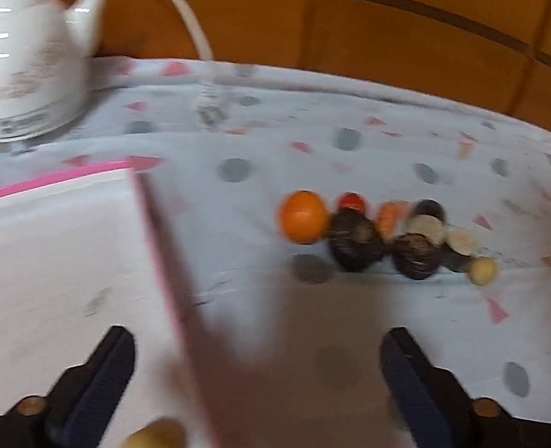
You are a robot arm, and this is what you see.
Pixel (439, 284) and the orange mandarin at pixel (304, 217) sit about 12.4 centimeters from each other.
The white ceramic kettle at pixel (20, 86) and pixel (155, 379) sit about 30.1 centimeters from each other.
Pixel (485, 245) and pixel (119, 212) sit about 33.6 centimeters from each other.
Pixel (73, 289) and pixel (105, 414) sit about 16.2 centimeters from each other.
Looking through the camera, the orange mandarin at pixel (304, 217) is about 25.9 centimeters away.
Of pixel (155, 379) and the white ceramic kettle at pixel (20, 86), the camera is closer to pixel (155, 379).
